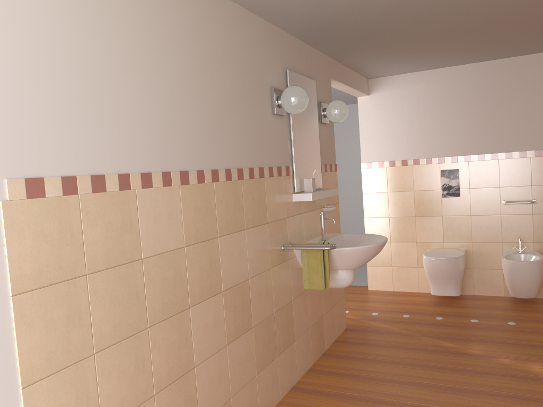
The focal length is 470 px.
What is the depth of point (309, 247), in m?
2.87
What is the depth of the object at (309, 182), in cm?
317.4
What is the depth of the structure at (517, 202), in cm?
440.8
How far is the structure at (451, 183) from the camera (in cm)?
469.6
